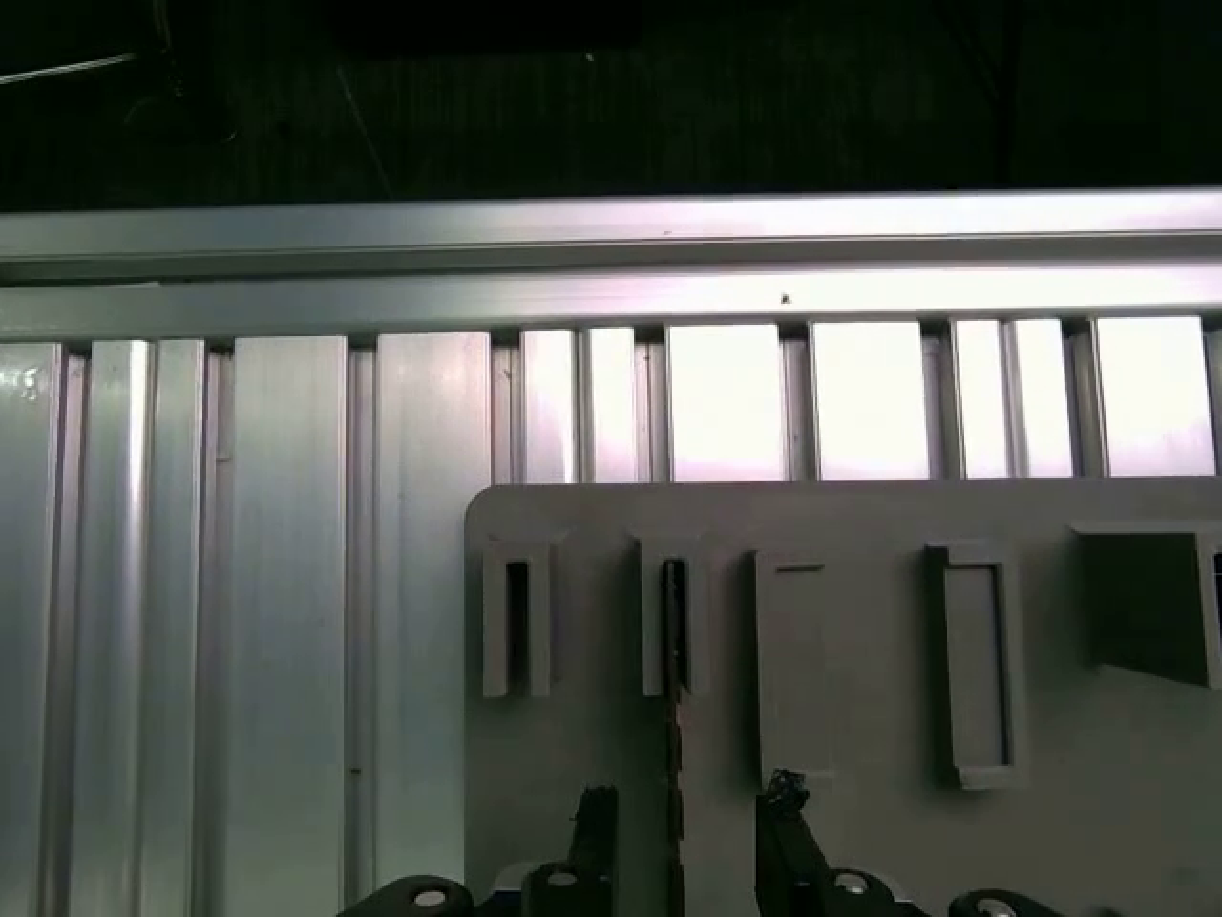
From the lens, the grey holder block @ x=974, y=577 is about 0.187 metres away.
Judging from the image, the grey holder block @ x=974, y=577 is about 0.060 metres long.
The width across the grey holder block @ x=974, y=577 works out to 0.020 metres.
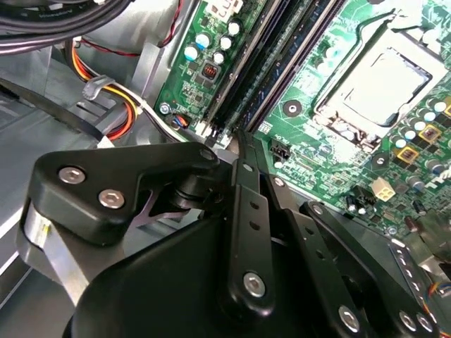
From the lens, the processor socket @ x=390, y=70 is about 0.160 metres away.
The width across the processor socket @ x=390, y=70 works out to 0.053 metres.
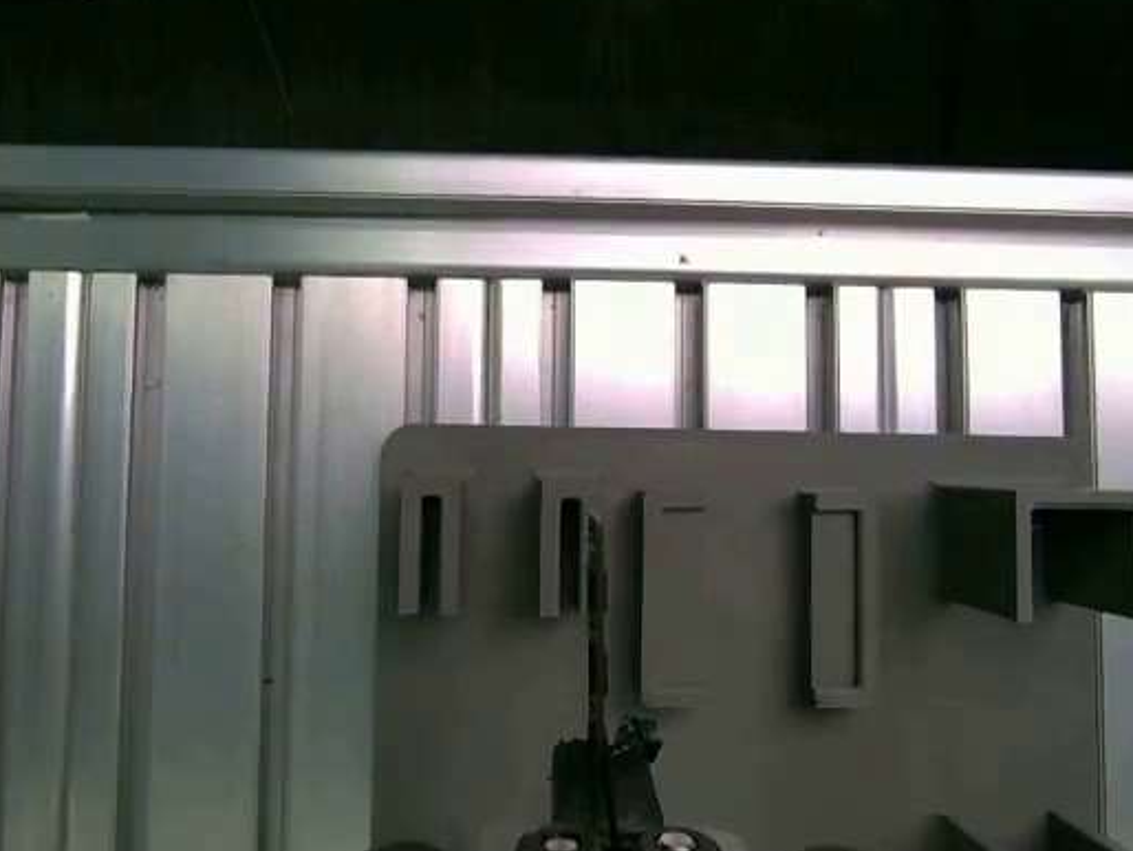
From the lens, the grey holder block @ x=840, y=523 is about 0.241 metres away.
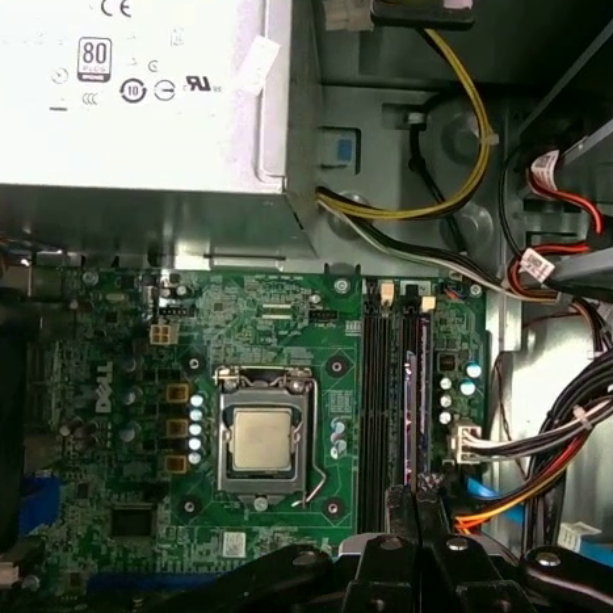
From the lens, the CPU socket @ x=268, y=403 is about 0.270 metres away.
